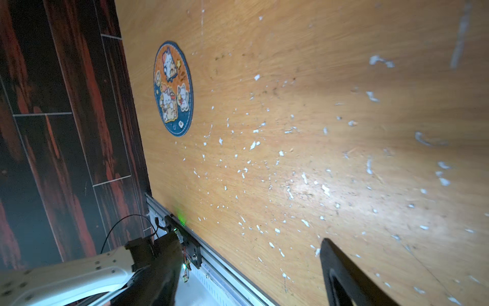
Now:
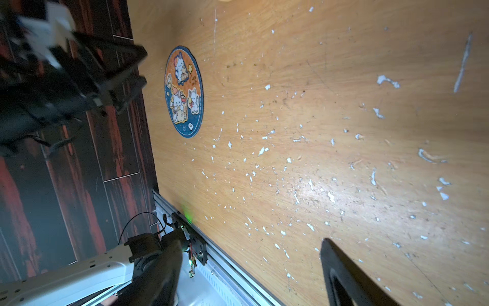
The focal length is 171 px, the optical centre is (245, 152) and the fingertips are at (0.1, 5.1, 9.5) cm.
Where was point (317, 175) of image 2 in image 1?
[310, 167]
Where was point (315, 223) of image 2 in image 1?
[309, 218]
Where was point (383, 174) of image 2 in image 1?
[379, 162]
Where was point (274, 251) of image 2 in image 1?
[268, 250]
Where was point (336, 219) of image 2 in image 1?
[331, 213]
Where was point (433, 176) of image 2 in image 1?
[432, 160]
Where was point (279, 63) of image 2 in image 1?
[268, 51]
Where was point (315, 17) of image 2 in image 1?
out of view
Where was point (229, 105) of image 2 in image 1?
[219, 99]
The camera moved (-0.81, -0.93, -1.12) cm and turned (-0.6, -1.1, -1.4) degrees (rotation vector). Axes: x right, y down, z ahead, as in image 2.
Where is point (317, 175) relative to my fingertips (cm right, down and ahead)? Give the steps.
Same point in image 1: (310, 167)
Lens distortion: small
Corrected for the turn = (310, 167) rotated by (0.6, 1.1, 1.4) degrees = (313, 167)
Shift in y = 167 − 175 = -8 px, too small to triangulate
Depth ≈ 19.1 cm
Right of the camera ≈ 8.0 cm
Down from the camera ≈ 2.4 cm
Offset = (right, down, depth) − fingertips = (8.0, 2.4, 19.1) − (0.1, 5.1, 9.5) = (7.9, -2.7, 9.6) cm
Between the fingers? no
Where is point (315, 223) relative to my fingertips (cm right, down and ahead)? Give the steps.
Same point in image 1: (309, 218)
Lens distortion: small
Corrected for the turn = (309, 218) rotated by (0.6, 1.1, 1.4) degrees = (311, 218)
Shift in y = 218 − 223 = -5 px, too small to triangulate
Depth ≈ 20.4 cm
Right of the camera ≈ 8.3 cm
Down from the camera ≈ 7.9 cm
Offset = (right, down, depth) − fingertips = (8.3, 7.9, 20.4) − (0.1, 5.1, 9.5) = (8.2, 2.8, 10.9) cm
Between the fingers? no
